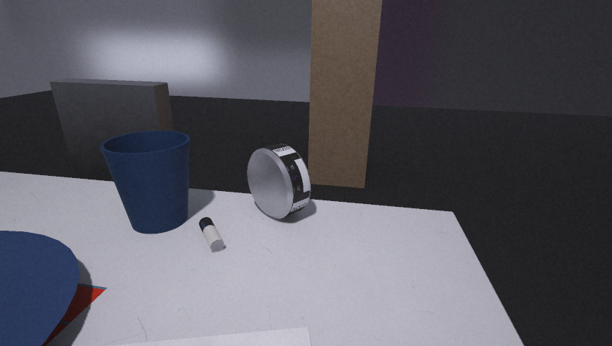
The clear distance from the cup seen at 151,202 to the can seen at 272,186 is 67 millimetres.
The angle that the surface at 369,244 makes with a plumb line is 90°.
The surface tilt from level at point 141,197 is 82°.
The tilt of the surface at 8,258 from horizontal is 23°.
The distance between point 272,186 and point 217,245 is 87 millimetres.
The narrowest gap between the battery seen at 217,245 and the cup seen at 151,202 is 24 millimetres.
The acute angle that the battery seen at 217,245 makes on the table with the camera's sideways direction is 61°.
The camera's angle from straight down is 68°.
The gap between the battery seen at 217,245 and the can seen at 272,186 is 59 millimetres.
